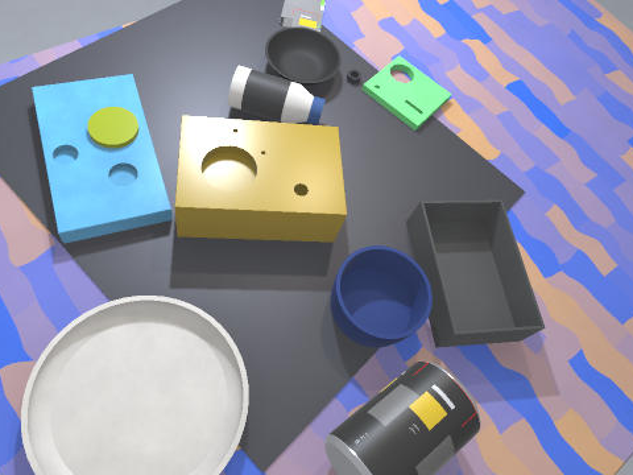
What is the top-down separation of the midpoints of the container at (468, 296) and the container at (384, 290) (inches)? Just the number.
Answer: 4.1
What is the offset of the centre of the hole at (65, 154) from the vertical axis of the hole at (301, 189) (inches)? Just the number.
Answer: 9.1
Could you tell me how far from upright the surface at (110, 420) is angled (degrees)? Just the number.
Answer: 90
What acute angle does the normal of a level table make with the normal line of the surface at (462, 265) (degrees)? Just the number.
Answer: 0
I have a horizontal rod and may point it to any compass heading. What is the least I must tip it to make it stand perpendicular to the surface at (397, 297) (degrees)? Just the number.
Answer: 90
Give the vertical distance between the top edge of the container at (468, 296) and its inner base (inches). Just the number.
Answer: 1.6
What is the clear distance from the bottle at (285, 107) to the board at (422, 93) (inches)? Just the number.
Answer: 2.9
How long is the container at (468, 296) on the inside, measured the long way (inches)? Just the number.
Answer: 5.3
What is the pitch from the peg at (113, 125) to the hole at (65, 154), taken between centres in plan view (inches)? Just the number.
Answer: 2.1
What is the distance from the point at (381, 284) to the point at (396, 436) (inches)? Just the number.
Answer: 6.6
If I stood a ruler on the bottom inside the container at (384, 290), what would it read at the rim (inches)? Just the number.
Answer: 1.5
